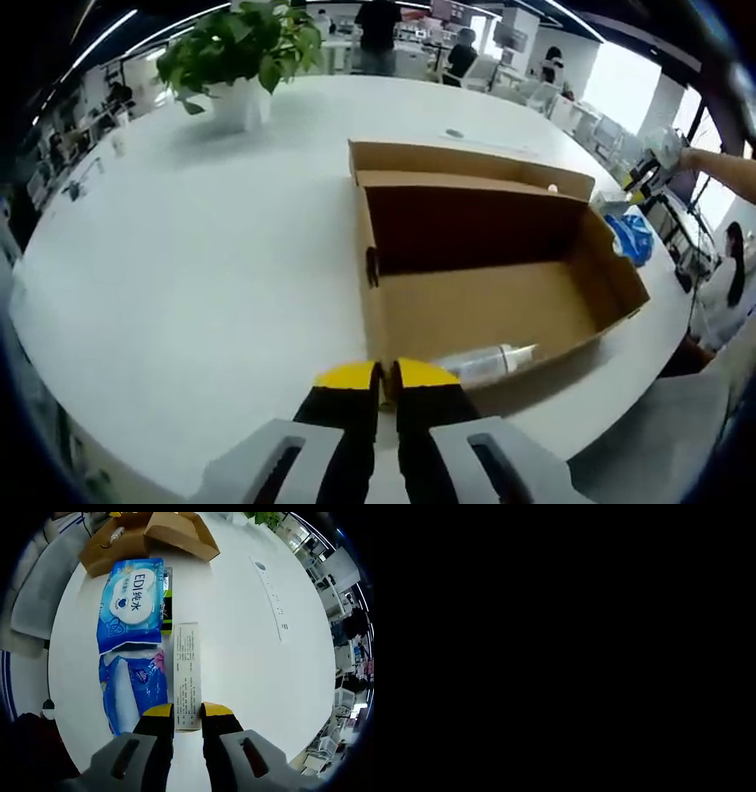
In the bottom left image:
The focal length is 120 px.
Judging by the image, how wide do you think the white printed carton at [187, 674] is? (Unit: inches) A rough figure will do. Tell me briefly. Answer: 1 inch or so.
what depth is the white printed carton at [187, 674] at
(Unit: inches) A rough figure will do. Tell me briefly. Answer: Close to 5 inches.
what depth is the blue wet wipes pack at [131, 599] at
(Unit: inches) A rough figure will do. Tell me briefly. Answer: The camera is 6 inches from the blue wet wipes pack at [131, 599].
